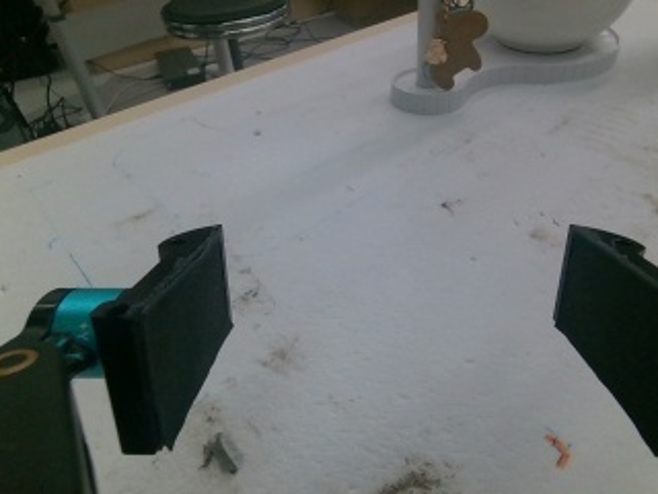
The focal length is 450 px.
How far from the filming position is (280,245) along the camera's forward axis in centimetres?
23.6

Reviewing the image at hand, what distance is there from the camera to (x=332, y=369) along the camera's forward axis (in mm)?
178

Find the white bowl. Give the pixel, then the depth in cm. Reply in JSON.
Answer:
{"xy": [550, 21], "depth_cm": 33.7}

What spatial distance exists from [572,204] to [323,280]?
14.8 cm

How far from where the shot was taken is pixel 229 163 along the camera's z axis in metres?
0.304

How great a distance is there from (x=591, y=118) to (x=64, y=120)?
1.887 metres

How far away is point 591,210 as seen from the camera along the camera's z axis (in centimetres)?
23.7

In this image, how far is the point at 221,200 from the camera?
0.891 feet

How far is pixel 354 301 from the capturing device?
0.203m

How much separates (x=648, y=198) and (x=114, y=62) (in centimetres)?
243.4

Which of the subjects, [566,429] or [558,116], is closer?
[566,429]

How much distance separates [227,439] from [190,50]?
243.7 centimetres

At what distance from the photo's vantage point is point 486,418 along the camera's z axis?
0.157 meters

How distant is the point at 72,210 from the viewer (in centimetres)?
27.6

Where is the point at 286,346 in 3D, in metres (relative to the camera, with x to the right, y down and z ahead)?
(-0.017, 0.042, 0.188)

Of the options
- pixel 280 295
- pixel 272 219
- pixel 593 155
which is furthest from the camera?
pixel 593 155

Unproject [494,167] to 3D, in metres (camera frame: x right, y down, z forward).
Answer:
(0.105, -0.050, 0.276)

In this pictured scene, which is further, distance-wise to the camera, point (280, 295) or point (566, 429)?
point (280, 295)
